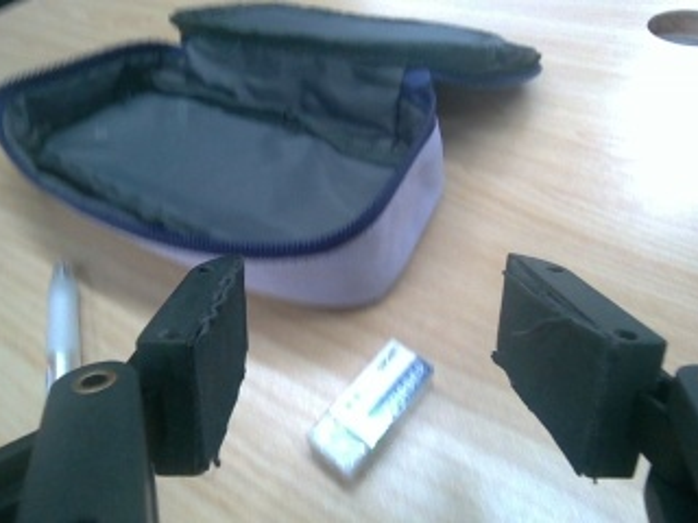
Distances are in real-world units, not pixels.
**Question:** Please estimate how far point (179, 179) lies from point (306, 264).
**Answer:** 11.1 cm

**Question:** Now find how far point (664, 199) is from point (308, 487).
**Answer:** 18.7 cm

**Question:** How far does the camera sit from point (664, 199)?
**Answer:** 20.7 cm

**Question:** For this image, is point (387, 362) less than 10 cm away from the camera?
**Answer:** no

**Question:** Distance of point (518, 164) from the lens?
**Answer:** 23.0 cm

**Question:** Measured from the camera, is point (306, 264) farther than point (581, 151)?
**Answer:** no

**Question:** Point (308, 487) nearer to the lens than point (179, 179)?
**Answer:** yes

